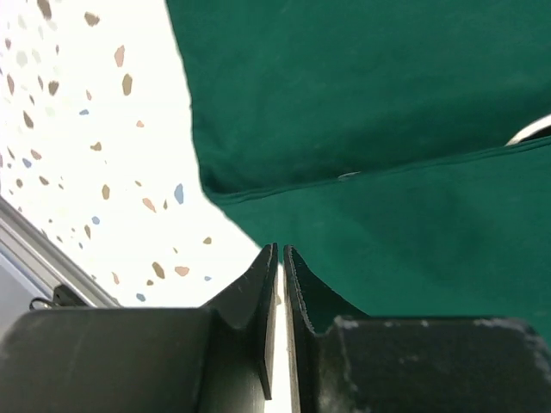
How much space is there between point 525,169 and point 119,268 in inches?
15.28

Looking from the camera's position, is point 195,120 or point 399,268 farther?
point 195,120

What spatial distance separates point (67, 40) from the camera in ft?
1.001

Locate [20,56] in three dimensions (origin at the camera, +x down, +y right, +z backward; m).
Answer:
(-0.159, -0.267, -0.341)

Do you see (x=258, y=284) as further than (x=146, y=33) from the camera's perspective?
No

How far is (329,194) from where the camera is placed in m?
0.188

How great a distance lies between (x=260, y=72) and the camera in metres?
0.230

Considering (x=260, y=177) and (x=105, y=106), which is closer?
(x=260, y=177)

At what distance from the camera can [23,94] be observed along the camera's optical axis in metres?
0.359

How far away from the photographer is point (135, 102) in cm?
29.2

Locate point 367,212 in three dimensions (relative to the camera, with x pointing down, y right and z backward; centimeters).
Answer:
(0.1, 4.6, -18.4)

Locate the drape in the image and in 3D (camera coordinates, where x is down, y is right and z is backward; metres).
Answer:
(362, 86), at (-0.076, 0.048, -0.204)

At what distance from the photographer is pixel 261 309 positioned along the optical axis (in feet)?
0.264

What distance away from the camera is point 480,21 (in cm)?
16.9

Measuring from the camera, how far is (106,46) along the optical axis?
287mm

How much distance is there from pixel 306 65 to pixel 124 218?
0.248 m

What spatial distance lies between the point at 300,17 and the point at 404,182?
0.122m

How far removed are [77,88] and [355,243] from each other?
0.985ft
